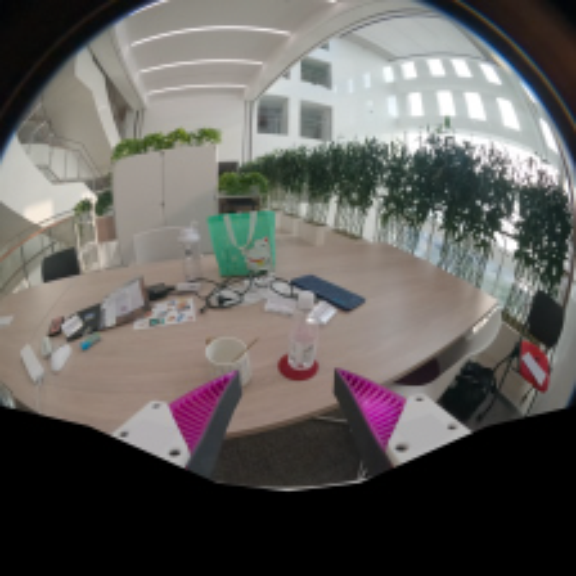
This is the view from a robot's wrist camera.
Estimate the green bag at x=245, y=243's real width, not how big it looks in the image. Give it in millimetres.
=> approx. 239 mm
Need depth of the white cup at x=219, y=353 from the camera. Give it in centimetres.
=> approx. 44.0 cm
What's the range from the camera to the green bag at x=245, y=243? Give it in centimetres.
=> approx. 85.8 cm
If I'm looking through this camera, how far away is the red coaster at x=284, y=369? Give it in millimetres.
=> approx. 467 mm
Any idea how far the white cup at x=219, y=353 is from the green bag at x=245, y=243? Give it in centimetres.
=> approx. 52.2 cm
